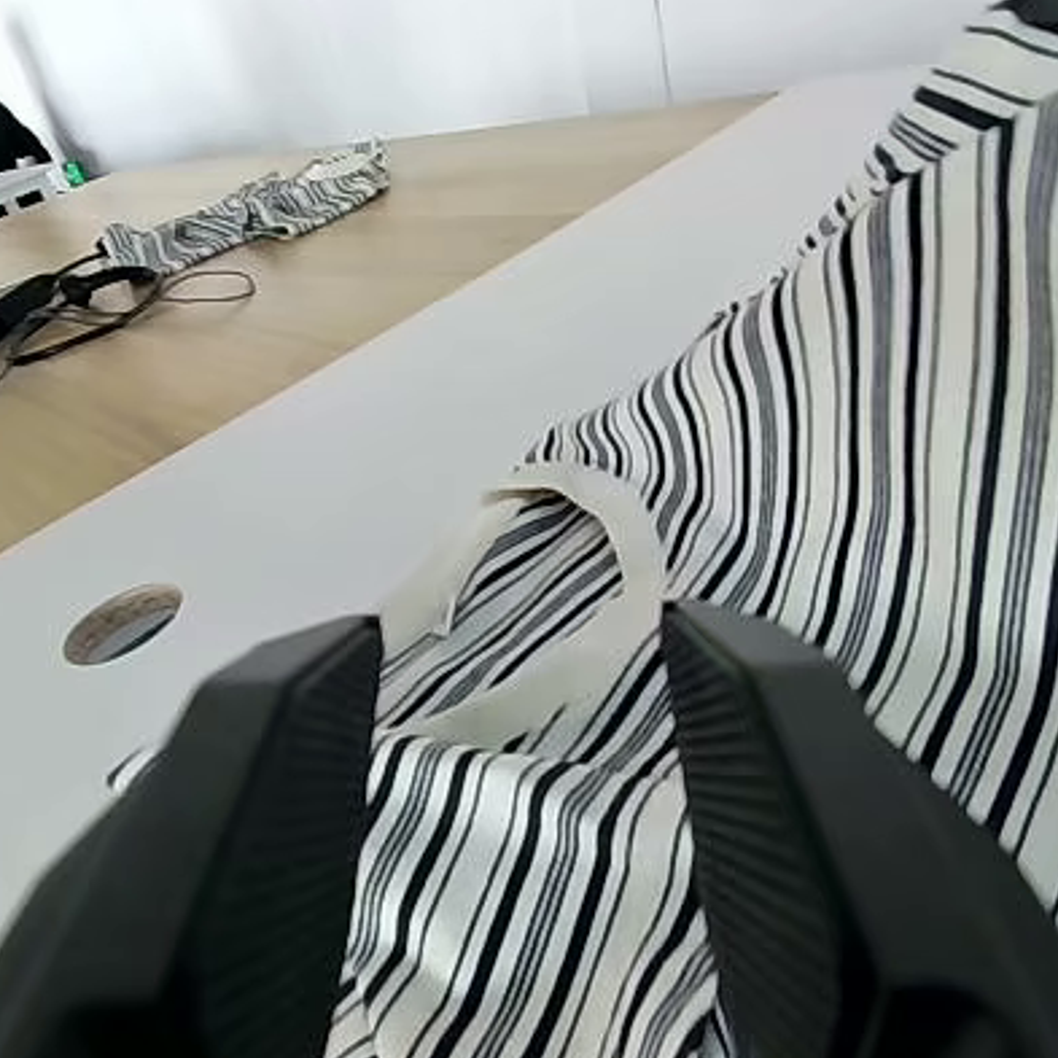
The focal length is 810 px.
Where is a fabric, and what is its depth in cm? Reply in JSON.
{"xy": [275, 208], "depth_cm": 85.9}
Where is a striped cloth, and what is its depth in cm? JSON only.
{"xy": [981, 450], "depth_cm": 20.6}
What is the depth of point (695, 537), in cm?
26.9
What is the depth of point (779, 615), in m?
0.24
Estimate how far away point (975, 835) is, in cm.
6.1
